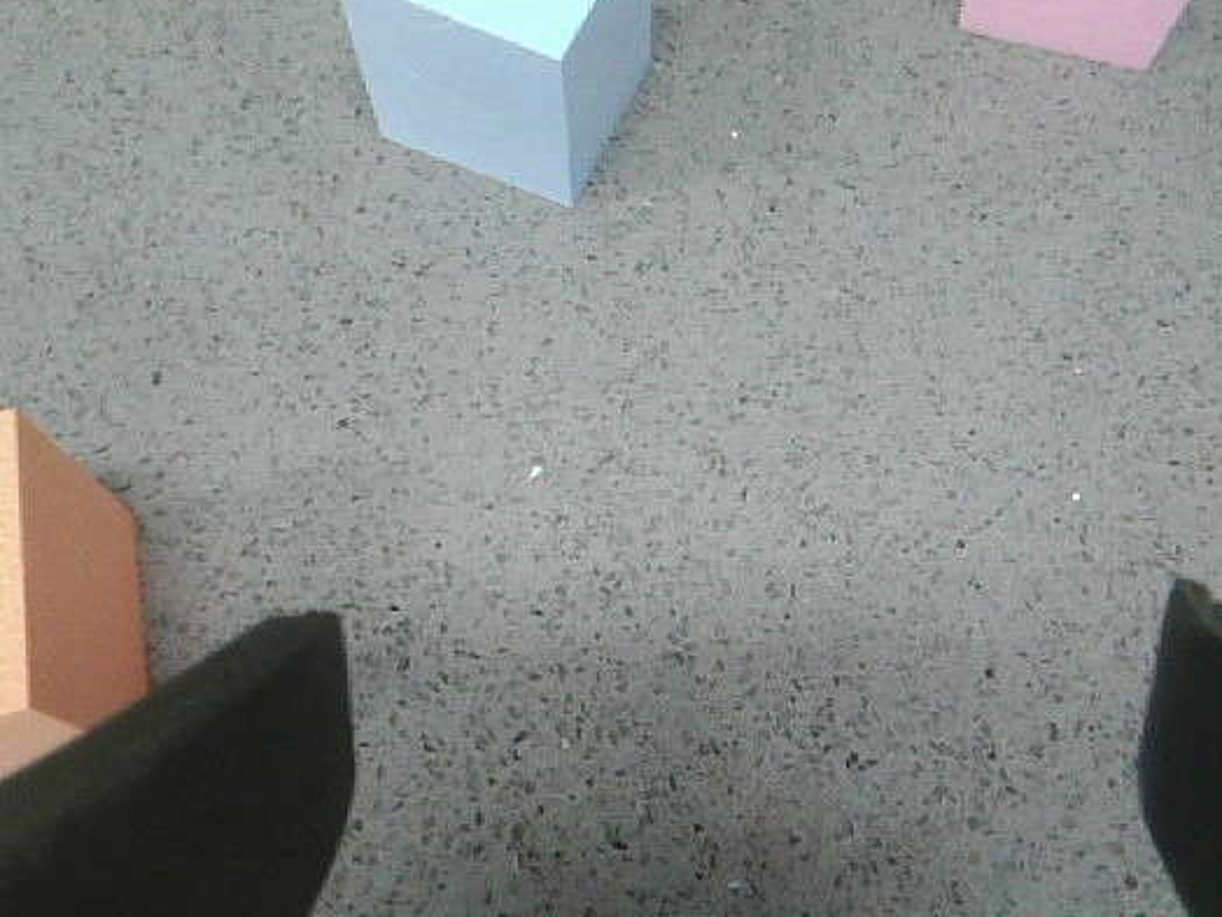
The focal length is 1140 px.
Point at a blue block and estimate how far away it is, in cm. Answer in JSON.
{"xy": [500, 24], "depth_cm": 27.6}
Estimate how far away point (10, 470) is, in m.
0.219
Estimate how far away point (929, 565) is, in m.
0.292
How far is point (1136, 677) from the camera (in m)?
0.285
